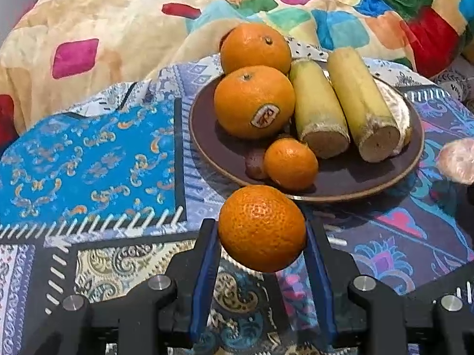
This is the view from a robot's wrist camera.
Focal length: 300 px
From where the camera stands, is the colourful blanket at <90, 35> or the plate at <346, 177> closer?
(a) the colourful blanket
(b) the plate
(b)
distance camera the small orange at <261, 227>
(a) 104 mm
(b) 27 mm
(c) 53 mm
(a)
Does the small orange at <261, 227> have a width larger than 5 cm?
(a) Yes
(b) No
(b)
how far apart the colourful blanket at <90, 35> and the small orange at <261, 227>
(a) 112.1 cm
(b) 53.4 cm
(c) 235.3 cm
(b)
